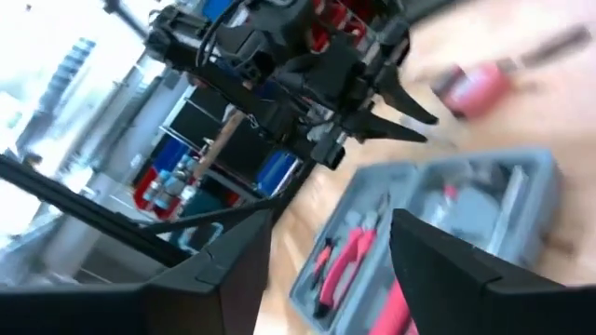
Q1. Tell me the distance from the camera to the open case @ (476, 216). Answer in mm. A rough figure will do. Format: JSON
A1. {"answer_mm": 224}

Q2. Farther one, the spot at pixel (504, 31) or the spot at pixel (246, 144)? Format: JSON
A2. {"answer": "spot at pixel (246, 144)"}

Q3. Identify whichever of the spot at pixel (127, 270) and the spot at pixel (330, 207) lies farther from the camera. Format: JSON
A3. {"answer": "spot at pixel (127, 270)"}

